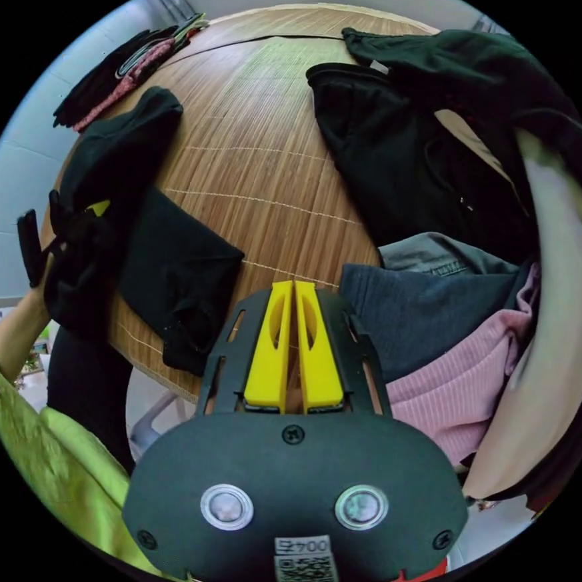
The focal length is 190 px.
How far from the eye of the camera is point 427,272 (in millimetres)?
145

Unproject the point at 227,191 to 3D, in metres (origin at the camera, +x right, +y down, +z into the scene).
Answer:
(-0.074, -0.114, 0.190)

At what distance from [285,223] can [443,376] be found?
21.3 cm

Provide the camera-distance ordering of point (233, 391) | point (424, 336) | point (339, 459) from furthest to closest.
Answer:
1. point (424, 336)
2. point (233, 391)
3. point (339, 459)

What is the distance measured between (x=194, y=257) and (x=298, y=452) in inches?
7.61

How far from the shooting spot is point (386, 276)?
15.4 centimetres

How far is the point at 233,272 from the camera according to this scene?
18.0 cm

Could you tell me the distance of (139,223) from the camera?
0.191m

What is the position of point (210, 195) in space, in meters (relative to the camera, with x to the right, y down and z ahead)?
(-0.096, -0.113, 0.193)

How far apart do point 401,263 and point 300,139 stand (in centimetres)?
18.0

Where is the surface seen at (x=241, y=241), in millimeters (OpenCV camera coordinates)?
(-53, -52, 188)

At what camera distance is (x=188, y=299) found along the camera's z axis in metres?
0.177

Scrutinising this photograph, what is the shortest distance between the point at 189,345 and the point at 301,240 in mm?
159

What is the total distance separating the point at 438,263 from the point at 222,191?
0.242 meters

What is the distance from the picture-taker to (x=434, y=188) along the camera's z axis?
0.485 feet

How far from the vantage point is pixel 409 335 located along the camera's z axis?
0.147 meters

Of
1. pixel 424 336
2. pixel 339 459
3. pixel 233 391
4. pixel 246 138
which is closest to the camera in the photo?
pixel 339 459

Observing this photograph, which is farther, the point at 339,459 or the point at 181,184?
the point at 181,184

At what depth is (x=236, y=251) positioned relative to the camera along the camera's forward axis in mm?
177

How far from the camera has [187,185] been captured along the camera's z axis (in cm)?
19.7

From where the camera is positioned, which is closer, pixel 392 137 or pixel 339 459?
pixel 339 459

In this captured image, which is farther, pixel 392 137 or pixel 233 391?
pixel 392 137

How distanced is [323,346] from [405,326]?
115mm
